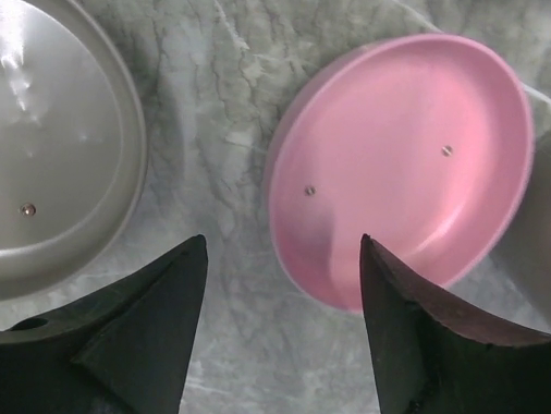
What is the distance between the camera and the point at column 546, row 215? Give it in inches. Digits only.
6.9
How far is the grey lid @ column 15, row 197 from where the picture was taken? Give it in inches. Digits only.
6.6
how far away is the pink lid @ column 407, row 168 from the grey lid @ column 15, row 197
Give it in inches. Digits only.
6.2
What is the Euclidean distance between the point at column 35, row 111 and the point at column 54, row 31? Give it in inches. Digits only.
1.2
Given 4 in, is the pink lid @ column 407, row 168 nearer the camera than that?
no
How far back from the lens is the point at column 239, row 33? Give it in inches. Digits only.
5.9
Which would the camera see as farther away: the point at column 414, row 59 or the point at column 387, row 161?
point at column 387, row 161
